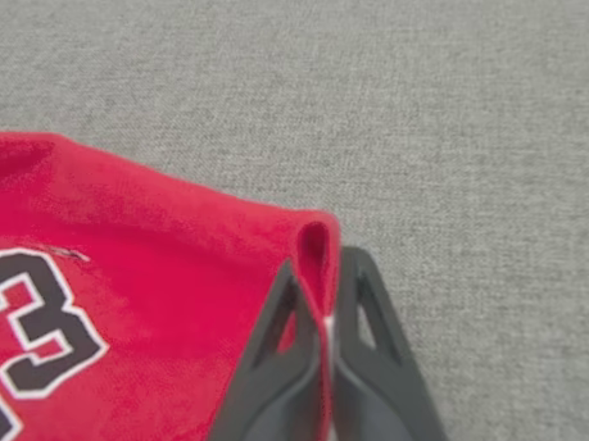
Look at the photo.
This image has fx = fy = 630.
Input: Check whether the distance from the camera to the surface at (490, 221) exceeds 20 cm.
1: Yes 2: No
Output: 2
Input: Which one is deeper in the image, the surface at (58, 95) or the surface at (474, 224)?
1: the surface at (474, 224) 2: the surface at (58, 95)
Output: 2
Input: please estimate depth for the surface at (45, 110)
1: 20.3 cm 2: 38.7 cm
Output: 1
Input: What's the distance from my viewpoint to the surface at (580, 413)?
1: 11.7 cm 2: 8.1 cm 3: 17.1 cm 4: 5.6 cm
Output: 1
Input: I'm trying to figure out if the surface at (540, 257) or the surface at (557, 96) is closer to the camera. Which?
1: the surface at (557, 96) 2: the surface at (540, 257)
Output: 2
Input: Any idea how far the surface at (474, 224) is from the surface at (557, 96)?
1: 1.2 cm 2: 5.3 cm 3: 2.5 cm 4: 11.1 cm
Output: 2
